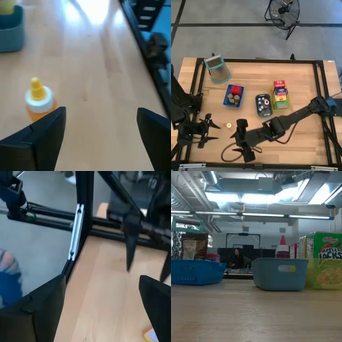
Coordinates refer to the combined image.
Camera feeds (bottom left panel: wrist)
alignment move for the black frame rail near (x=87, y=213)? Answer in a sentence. You'd go 1.7 centimetres left and 1.6 centimetres up.
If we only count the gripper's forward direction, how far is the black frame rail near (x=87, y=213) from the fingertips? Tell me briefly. 35.2 centimetres.
